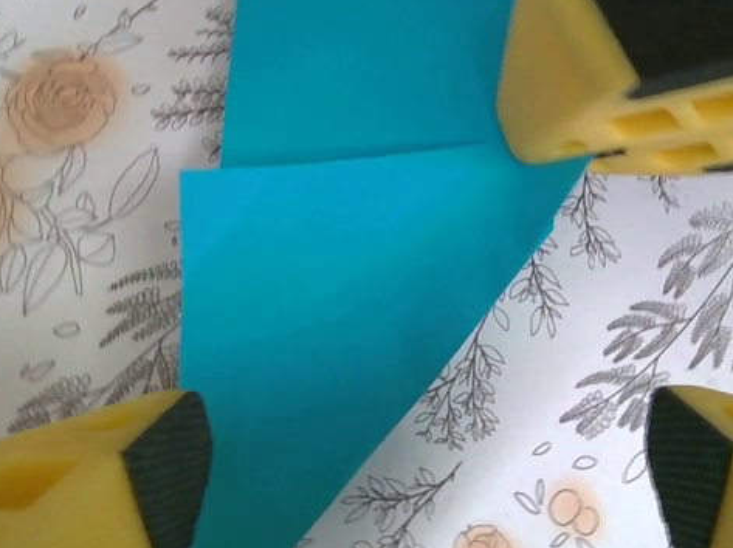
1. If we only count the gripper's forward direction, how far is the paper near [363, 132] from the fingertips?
77 mm
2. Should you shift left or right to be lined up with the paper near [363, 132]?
left
